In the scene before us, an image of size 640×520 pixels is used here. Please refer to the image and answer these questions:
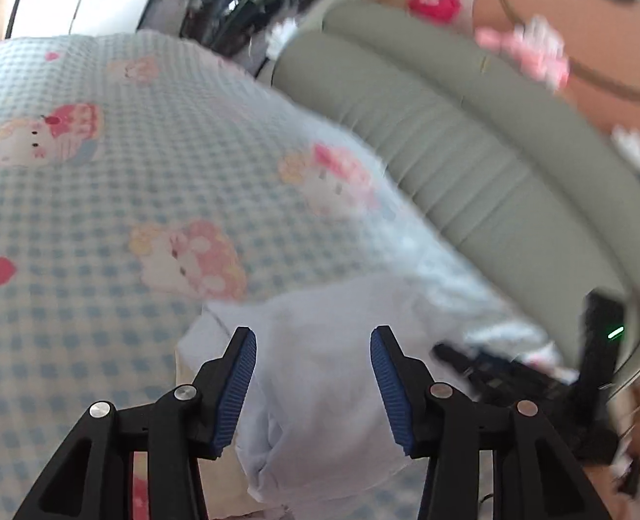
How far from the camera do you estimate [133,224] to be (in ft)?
0.99

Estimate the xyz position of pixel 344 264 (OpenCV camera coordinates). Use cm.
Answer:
(3.4, 0.6, 41.9)

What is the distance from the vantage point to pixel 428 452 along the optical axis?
65mm

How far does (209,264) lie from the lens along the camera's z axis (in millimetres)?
327

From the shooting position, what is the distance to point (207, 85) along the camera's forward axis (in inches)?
22.45

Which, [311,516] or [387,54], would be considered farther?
[387,54]

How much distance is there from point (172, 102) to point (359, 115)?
19.95 inches

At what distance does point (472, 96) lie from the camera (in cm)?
62.9

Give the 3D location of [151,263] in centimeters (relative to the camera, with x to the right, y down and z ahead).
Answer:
(-17.9, 0.4, 28.6)

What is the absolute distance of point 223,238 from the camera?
366 mm

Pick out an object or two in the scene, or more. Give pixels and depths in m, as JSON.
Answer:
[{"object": "checked blanket", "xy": [74, 206], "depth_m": 0.265}]

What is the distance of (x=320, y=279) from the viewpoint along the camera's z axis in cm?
39.1

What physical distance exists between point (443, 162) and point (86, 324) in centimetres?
71.1

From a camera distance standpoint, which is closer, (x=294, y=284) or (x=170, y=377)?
(x=170, y=377)

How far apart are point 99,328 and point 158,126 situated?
1.250 ft

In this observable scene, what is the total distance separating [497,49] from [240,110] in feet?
2.28

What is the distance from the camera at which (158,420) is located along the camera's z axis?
6.2cm

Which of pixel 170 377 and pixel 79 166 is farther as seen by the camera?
pixel 79 166
